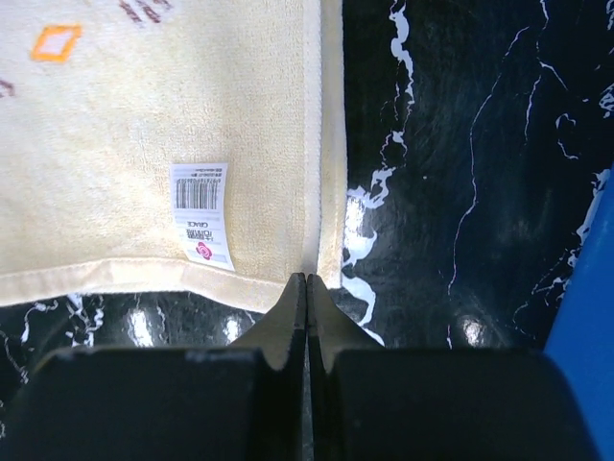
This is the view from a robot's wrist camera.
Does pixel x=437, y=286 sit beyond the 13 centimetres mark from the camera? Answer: Yes.
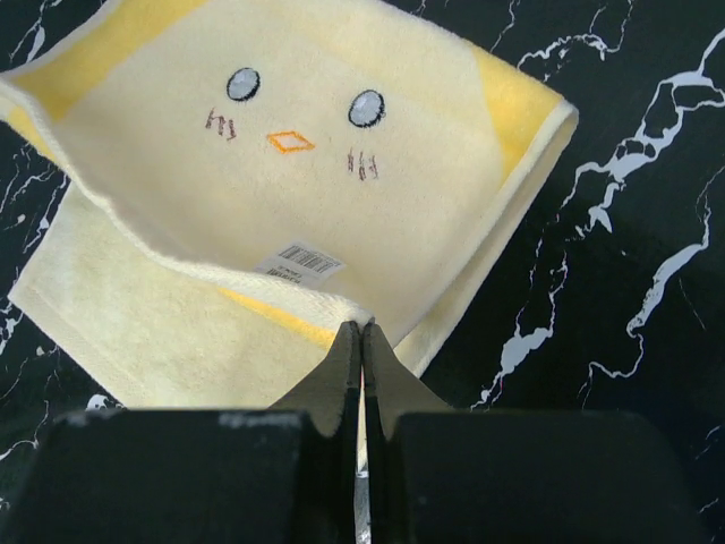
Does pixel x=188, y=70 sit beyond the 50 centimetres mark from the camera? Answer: No.
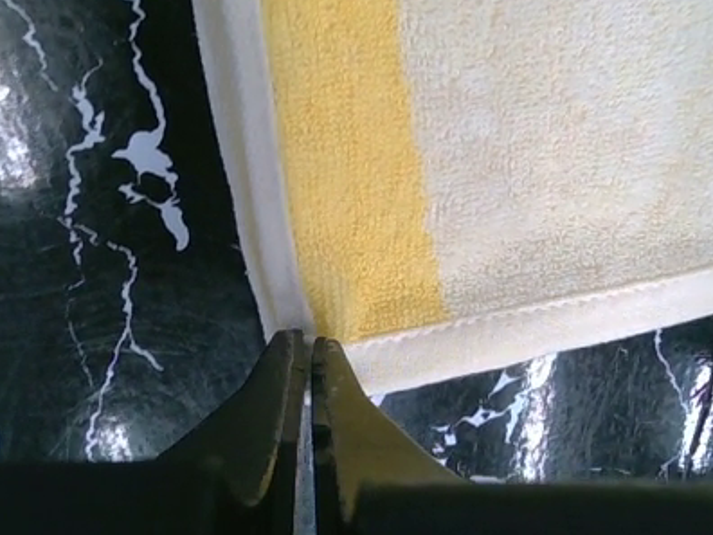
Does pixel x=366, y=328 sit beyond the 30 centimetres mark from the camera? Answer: No.
